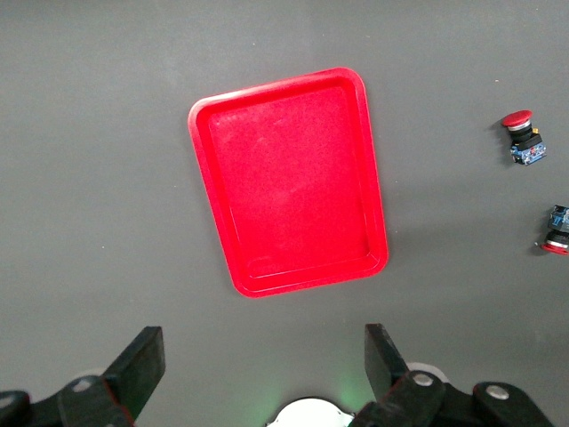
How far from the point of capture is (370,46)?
50.5 cm

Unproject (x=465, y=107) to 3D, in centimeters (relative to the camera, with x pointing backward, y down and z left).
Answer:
(-53.0, -17.1, -27.6)

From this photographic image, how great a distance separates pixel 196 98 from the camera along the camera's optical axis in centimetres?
51.9

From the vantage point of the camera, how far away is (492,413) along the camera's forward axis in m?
0.09

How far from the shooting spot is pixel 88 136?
1.742ft

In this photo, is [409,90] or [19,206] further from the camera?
[19,206]

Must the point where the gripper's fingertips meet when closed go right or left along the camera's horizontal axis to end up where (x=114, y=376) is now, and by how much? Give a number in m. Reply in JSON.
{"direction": "left", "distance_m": 0.048}

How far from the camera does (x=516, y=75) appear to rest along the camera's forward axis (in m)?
0.52

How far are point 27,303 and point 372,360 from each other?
2.274 feet

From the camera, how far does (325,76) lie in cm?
49.1

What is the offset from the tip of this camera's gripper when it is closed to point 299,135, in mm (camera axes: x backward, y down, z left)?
(-376, -190, -29)

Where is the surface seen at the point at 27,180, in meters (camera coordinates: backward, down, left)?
(-0.548, -0.060, 0.418)

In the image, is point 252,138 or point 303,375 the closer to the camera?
point 252,138

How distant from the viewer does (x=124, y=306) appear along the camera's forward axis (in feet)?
2.01

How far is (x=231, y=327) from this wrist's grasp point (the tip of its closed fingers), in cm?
49.4

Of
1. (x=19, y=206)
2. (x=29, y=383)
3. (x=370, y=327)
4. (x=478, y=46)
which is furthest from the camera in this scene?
(x=29, y=383)

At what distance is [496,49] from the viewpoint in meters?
0.51

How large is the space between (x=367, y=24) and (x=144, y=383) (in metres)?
0.53

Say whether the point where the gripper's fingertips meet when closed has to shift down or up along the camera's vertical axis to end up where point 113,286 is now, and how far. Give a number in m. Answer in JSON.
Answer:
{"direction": "down", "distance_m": 0.058}

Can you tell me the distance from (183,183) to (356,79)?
309 mm

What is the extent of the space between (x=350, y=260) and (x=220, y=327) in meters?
0.27

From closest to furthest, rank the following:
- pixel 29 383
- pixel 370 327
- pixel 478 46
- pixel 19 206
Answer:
pixel 370 327 < pixel 478 46 < pixel 19 206 < pixel 29 383

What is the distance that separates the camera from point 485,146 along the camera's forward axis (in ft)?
1.79

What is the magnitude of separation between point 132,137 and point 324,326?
1.505 ft

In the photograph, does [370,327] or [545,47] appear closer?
[370,327]

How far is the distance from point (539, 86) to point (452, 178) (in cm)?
18.3

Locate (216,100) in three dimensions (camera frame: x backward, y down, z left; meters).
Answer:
(-0.498, -0.169, 0.103)
